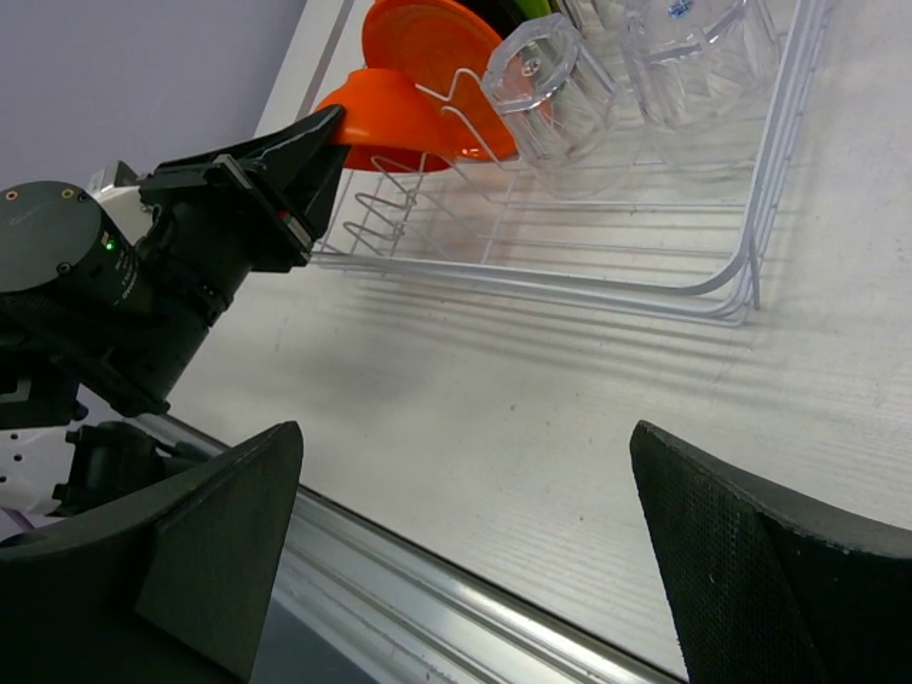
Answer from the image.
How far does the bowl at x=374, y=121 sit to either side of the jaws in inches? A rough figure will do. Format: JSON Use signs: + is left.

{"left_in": 2}

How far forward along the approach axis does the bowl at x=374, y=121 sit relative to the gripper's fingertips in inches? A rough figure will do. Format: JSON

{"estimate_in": 10}

